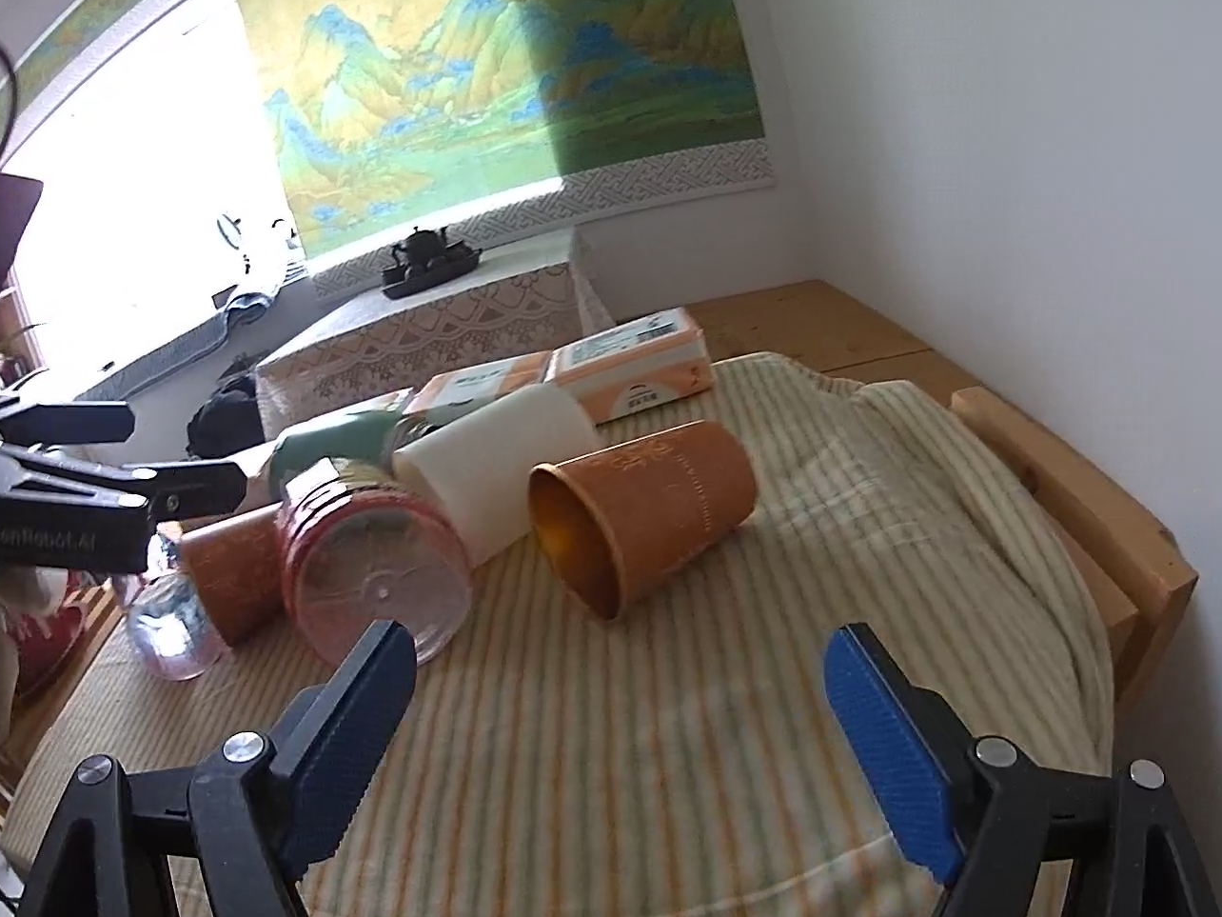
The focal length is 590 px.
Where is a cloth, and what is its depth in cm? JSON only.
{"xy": [627, 827], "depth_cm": 16.5}
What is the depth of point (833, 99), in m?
1.190
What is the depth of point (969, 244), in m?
0.891
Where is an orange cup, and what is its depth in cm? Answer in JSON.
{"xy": [617, 518], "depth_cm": 21.8}
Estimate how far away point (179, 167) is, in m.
1.687
